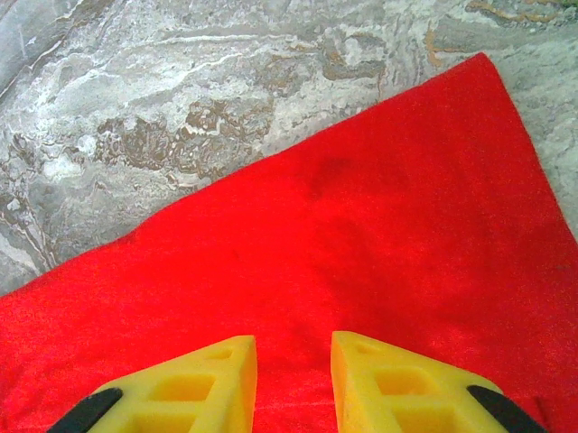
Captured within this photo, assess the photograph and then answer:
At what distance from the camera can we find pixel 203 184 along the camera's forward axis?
0.18m

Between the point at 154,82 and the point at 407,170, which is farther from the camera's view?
the point at 154,82

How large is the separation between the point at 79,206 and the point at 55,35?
0.357 ft

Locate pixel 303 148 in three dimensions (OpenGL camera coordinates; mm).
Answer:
(6, 28, -143)

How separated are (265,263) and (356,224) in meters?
0.05

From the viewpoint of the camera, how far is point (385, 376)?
71mm

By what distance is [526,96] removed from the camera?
4.51 inches

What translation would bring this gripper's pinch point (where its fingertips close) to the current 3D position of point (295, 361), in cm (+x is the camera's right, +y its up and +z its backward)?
(0.1, -2.8, -6.2)

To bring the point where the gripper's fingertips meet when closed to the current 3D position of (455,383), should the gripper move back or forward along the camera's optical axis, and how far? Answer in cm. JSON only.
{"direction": "back", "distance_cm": 2.9}

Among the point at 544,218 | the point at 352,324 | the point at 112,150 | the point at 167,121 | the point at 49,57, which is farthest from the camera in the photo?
the point at 49,57

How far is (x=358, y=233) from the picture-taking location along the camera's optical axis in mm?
138

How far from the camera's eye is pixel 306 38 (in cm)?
14.7

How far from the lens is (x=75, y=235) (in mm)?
223

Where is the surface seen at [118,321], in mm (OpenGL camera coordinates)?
(-100, -61, -203)

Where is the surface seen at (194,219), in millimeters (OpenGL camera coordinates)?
(-47, -1, -172)

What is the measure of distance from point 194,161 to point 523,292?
149 mm

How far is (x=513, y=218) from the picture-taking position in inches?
4.50

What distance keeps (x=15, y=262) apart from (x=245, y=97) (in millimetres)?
222

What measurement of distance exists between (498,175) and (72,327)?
24.7 cm

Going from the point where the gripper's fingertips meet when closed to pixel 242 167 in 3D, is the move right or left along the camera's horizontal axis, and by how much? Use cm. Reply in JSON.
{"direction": "left", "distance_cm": 2.3}

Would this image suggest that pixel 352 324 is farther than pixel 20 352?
No

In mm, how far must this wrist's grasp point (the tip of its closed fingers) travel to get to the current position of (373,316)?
55

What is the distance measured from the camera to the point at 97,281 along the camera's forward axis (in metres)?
0.20

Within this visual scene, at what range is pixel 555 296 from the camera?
0.368 ft

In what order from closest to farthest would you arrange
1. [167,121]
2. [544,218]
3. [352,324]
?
[544,218], [352,324], [167,121]

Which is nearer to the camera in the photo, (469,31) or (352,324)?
(469,31)

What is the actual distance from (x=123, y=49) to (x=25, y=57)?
0.313ft
